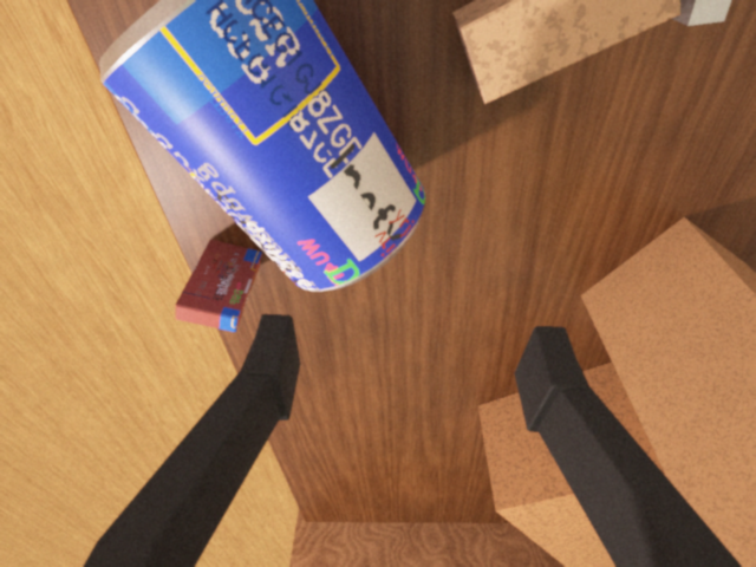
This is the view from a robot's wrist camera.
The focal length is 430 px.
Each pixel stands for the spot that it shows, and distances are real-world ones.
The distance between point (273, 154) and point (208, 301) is 4.3 inches.
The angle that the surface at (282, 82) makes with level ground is 40°.
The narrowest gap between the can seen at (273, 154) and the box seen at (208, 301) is 1.4 inches.
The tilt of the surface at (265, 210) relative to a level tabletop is 12°.
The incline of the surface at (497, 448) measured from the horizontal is 90°.
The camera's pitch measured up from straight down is 42°.
